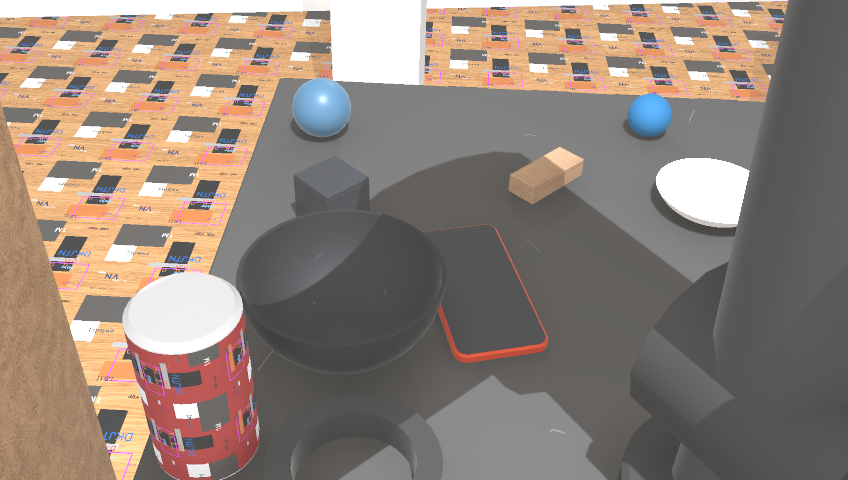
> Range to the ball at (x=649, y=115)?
0.851 meters
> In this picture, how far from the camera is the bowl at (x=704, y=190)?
0.802 meters
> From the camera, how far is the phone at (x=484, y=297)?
0.672 meters
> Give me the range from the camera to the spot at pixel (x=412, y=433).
0.547 meters
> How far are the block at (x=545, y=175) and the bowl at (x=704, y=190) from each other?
0.149 meters
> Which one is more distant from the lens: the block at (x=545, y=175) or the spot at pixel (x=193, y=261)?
the spot at pixel (x=193, y=261)
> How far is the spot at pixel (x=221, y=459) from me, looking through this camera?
0.529 meters
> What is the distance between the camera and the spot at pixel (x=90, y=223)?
2.195 meters
